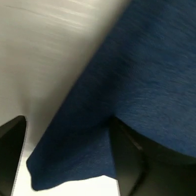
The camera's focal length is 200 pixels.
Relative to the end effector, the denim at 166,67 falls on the right.
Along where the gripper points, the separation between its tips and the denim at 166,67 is 0.016 m.
